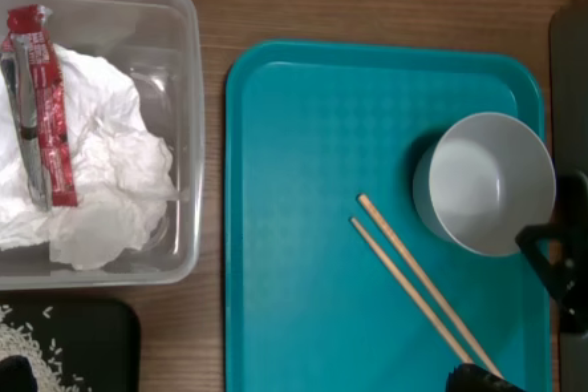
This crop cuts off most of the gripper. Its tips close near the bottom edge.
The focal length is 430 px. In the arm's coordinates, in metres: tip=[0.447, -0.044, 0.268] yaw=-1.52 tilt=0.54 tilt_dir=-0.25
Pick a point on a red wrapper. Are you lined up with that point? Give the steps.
Red wrapper: at (27, 33)
Where the gripper would land: (185, 285)
Offset right in the picture: about -0.098 m
Offset up in the picture: about 0.153 m
Picture right, in the arm's axes = (cos(yaw), sin(yaw)) = (cos(-1.52), sin(-1.52)) = (0.051, -0.999)
Picture up, in the arm's axes = (-sin(yaw), cos(yaw)) = (0.999, 0.051)
Move = offset right * picture right + offset up * picture up = -0.098 * (0.051, -0.999) + 0.153 * (0.999, 0.051) = (0.148, 0.106) m
Goal = tip + move = (0.447, -0.044) + (0.148, 0.106) = (0.595, 0.062) m
Length of the move = sqrt(0.148^2 + 0.106^2) = 0.182 m
Lined up (within 0.02 m)? 0.182 >= 0.02, so no
